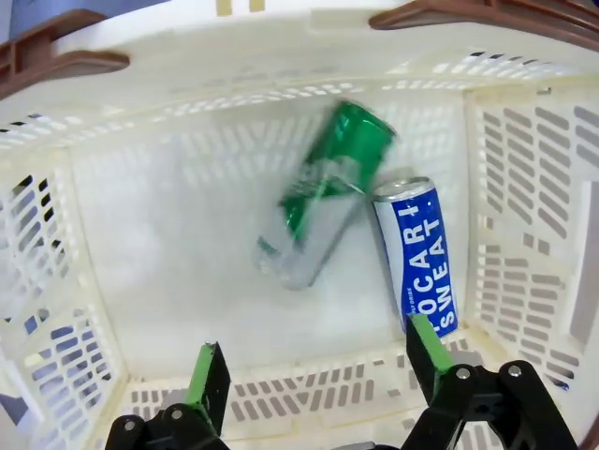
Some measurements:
<question>Width of the stowed green can seen at (331, 183) please.
A: 5.3 cm
B: 3.7 cm
C: 7.5 cm
D: 10.8 cm</question>
<answer>A: 5.3 cm</answer>
<question>I need the length of the stowed green can seen at (331, 183).
A: 9.0 cm
B: 14.6 cm</question>
<answer>B: 14.6 cm</answer>
<question>What's the z-distance of the basket seen at (146, 171) from the camera?
A: 17.2 cm
B: 35.8 cm
C: 24.9 cm</question>
<answer>C: 24.9 cm</answer>
